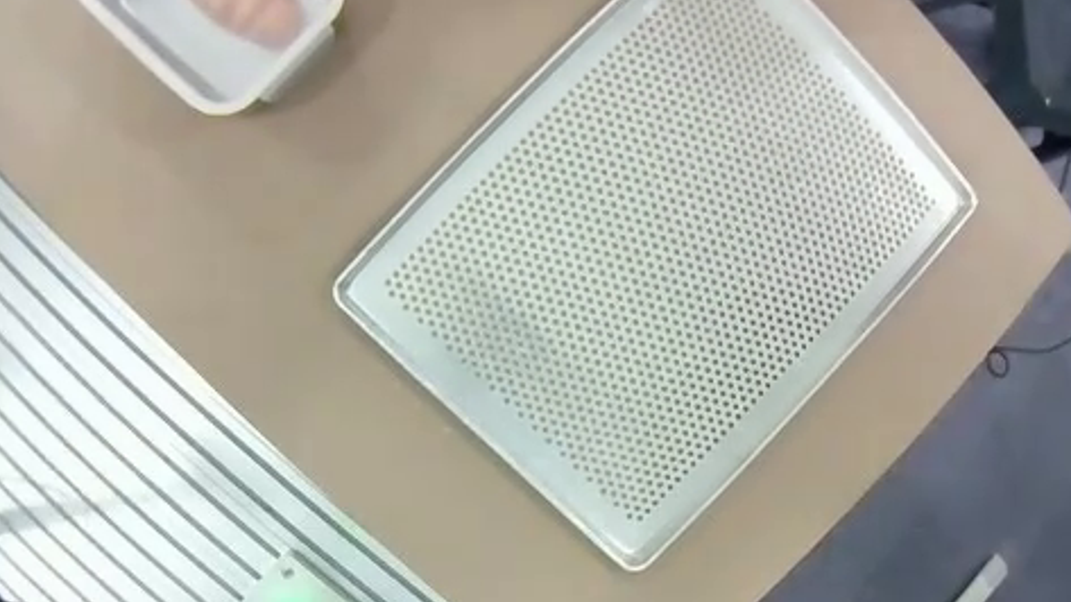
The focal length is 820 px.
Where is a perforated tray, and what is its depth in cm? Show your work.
Position in the image: (664, 241)
Endpoints: (515, 95), (816, 386)
Size in the image = sqrt((816 - 515)^2 + (386 - 95)^2) = 419 px
Actual size ≈ 30.7 cm
Distance from the camera = focal length * actual size / size in the image = 820 * 30.7 / 419 = 60.1 cm
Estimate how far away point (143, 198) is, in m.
0.547
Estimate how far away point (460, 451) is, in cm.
59.0
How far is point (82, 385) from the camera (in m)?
0.703
